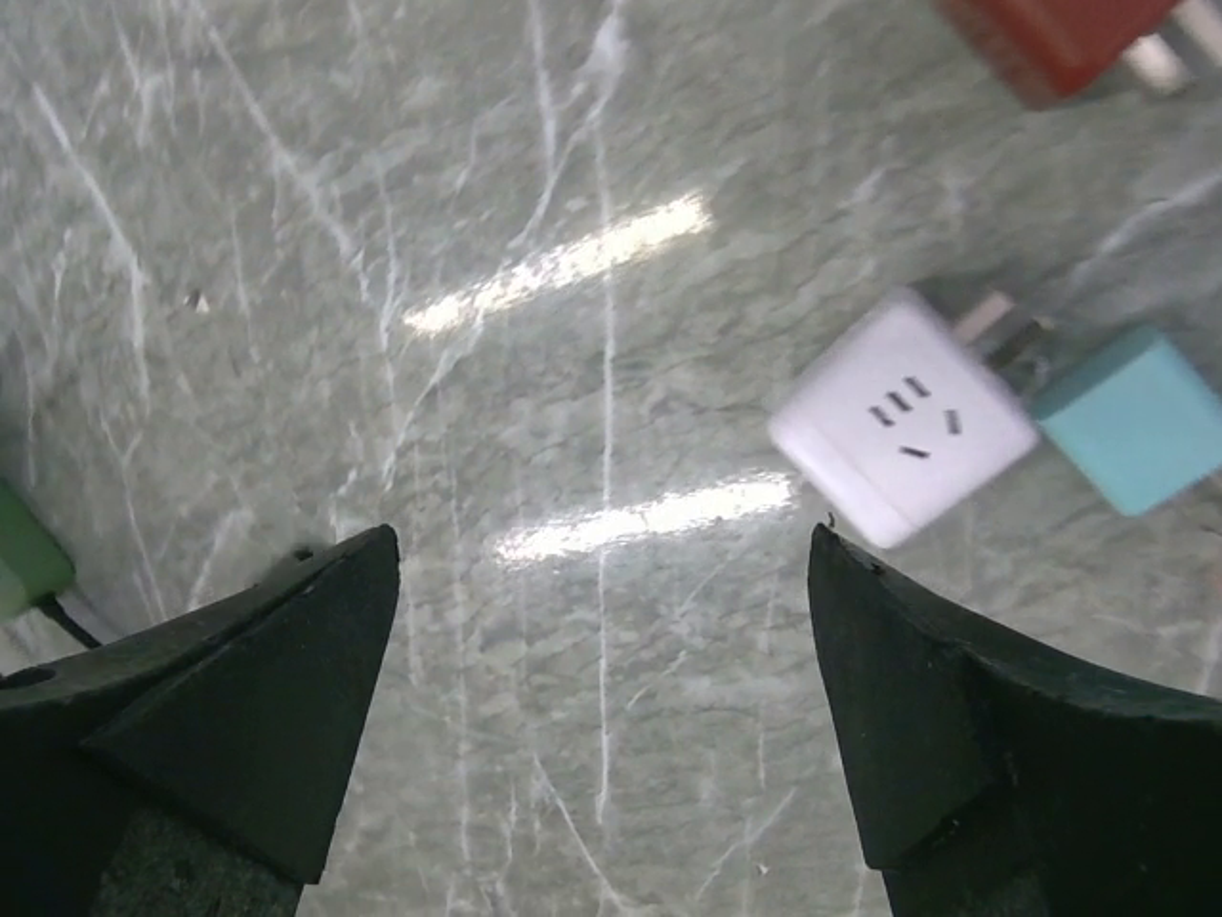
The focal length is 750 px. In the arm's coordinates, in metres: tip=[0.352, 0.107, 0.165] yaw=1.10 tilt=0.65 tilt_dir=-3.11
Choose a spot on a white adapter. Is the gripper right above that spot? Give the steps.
White adapter: pixel (898, 425)
Where the gripper would land: (755, 383)
Offset right in the image ≈ 0.053 m
Offset up in the image ≈ 0.004 m
Image right, in the arm's axes = (cos(yaw), sin(yaw)) = (cos(1.10), sin(1.10)) = (0.454, 0.891)
Image up, in the arm's axes = (-sin(yaw), cos(yaw)) = (-0.891, 0.454)
Move = offset right · image right + offset up · image up = 0.053 · (0.454, 0.891) + 0.004 · (-0.891, 0.454) = (0.020, 0.049) m
Target = tip + move = (0.352, 0.107) + (0.020, 0.049) = (0.372, 0.156) m
Distance to move = √(0.020² + 0.049²) = 0.053 m
Lined up (within 0.02 m)? 0.053 ≥ 0.02, so no
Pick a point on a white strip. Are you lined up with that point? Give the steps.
White strip: pixel (638, 237)
Where the gripper would land: (755, 383)
Offset right in the image ≈ -0.046 m
Offset up in the image ≈ 0.053 m
Image right, in the arm's axes = (cos(yaw), sin(yaw)) = (cos(1.10), sin(1.10)) = (0.454, 0.891)
Image up, in the arm's axes = (-sin(yaw), cos(yaw)) = (-0.891, 0.454)
Move = offset right · image right + offset up · image up = -0.046 · (0.454, 0.891) + 0.053 · (-0.891, 0.454) = (-0.068, -0.017) m
Target = tip + move = (0.352, 0.107) + (-0.068, -0.017) = (0.284, 0.090) m
Distance to move = √((-0.068)² + (-0.017)²) = 0.070 m
Lined up (within 0.02 m)? 0.070 ≥ 0.02, so no
